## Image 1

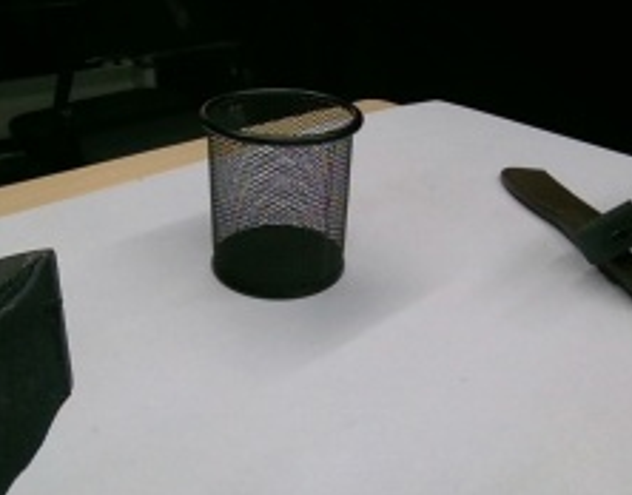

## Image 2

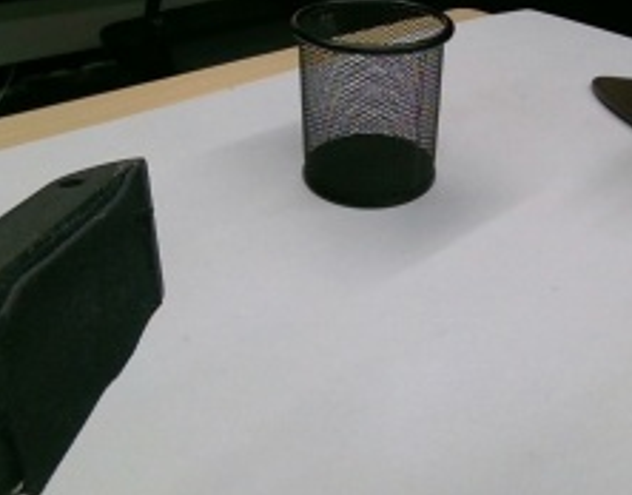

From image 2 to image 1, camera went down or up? up
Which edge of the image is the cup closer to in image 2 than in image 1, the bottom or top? top
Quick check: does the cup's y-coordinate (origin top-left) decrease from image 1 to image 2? yes
